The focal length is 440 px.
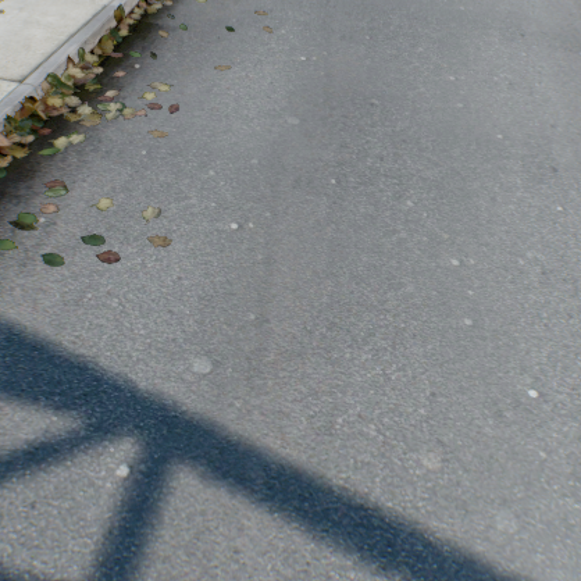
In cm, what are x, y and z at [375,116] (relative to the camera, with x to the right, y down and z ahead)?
(86, -177, 431)

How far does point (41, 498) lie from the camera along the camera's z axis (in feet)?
7.87

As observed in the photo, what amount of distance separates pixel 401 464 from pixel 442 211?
2.02 metres

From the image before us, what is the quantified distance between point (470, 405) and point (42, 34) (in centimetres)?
539

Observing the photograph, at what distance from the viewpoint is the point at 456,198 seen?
3740 mm

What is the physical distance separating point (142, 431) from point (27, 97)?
3321 millimetres

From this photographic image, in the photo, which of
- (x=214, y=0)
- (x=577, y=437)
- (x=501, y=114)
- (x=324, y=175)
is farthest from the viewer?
(x=214, y=0)

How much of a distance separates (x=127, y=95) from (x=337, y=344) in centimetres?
332

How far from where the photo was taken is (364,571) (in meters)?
2.33

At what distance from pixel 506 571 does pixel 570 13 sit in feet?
22.9

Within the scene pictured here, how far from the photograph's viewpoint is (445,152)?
13.3ft

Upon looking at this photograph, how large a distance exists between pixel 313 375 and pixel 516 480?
4.00ft

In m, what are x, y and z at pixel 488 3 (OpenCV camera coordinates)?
(2.84, -4.12, 5.93)

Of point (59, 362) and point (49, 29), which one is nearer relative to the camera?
point (59, 362)

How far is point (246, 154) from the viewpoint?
12.8 feet

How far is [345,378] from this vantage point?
2.83 metres

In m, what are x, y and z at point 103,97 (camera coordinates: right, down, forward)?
(-1.88, -1.94, 4.24)

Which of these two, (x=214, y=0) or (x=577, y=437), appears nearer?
(x=577, y=437)

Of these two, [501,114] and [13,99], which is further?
[501,114]

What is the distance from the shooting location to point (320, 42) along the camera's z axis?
507 centimetres

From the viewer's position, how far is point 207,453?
101 inches

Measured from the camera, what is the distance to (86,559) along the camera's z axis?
89.8 inches

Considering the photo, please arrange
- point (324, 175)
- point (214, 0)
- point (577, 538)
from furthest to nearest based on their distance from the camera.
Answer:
point (214, 0) → point (324, 175) → point (577, 538)
